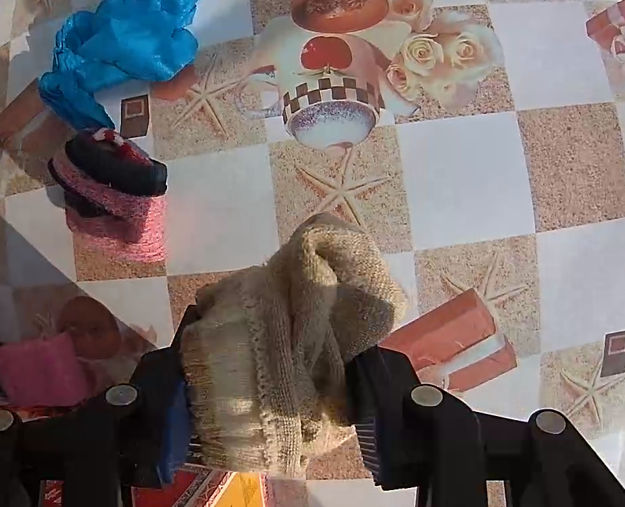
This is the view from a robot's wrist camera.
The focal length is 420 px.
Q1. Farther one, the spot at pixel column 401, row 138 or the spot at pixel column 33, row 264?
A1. The spot at pixel column 33, row 264.

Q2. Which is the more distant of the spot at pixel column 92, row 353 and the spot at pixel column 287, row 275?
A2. The spot at pixel column 92, row 353.

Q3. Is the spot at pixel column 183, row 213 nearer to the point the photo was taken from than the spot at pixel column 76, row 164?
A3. No.

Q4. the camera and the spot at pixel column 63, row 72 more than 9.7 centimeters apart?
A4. Yes.

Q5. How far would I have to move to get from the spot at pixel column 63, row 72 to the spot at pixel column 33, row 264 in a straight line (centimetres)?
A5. 13.2 centimeters.

